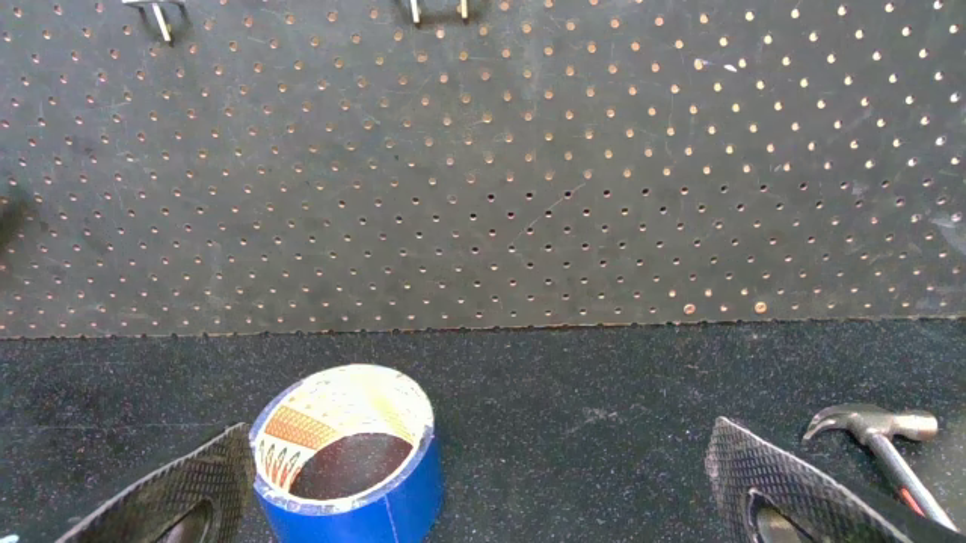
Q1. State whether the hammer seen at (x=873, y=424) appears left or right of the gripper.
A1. right

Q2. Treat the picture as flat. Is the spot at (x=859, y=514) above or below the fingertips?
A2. below

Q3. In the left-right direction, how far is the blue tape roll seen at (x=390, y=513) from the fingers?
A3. 4.1 cm left

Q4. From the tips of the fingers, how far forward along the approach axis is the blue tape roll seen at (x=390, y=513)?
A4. 6.7 cm

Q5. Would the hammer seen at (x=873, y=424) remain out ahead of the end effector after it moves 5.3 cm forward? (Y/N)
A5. Y

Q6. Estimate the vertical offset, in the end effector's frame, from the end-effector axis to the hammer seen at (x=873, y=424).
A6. 12.1 cm down

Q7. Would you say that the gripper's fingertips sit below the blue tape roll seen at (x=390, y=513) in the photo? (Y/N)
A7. N

